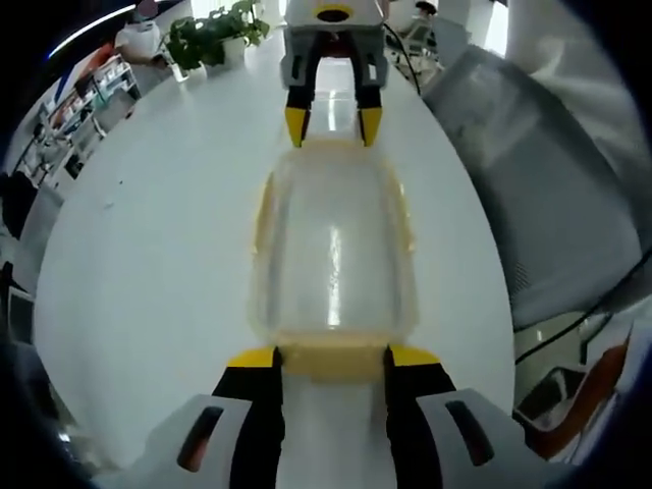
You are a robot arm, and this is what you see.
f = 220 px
**Which has more distance from the camera: the point at (188, 108) or the point at (289, 329)?**
The point at (188, 108)

**What distance separates the point at (430, 308) from the camera?**
163 mm

**Find the depth of the white round table at (153, 255).**
185 mm

**What's the range from the camera to the point at (292, 272)?**
176 mm

**How far back from the point at (284, 406) is the point at (421, 95) along the optical axis?**
211 mm

**Say the depth of the point at (408, 316).**
161 mm

**What's the as-the-crow-flies distance from the white round table at (153, 255) to the point at (408, 316)?**
270 mm

